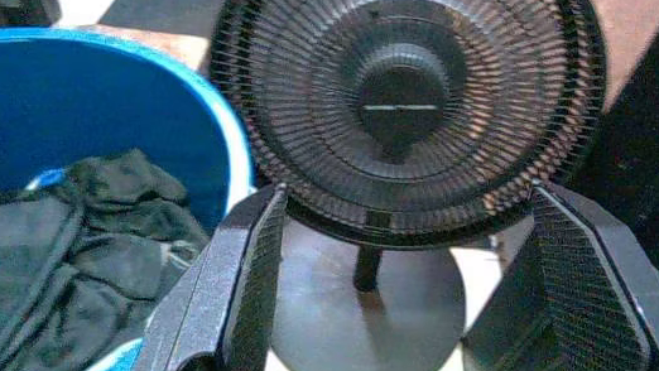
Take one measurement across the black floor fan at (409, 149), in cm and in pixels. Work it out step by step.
True size ≈ 33.1 cm
Endpoints: (219, 24), (516, 220)
Size in the image = sqrt((516 - 219)^2 + (220 - 24)^2) = 356 px
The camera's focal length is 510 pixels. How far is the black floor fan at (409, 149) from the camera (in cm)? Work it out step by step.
Distance from the camera = focal length * true size / size in the image = 510 * 33.1 / 356 = 47.4 cm
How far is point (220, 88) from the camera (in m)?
0.446
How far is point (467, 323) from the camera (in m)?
0.813
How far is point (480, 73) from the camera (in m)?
0.438
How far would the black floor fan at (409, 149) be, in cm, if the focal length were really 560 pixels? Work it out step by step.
Distance from the camera = focal length * true size / size in the image = 560 * 33.1 / 356 = 52.1 cm
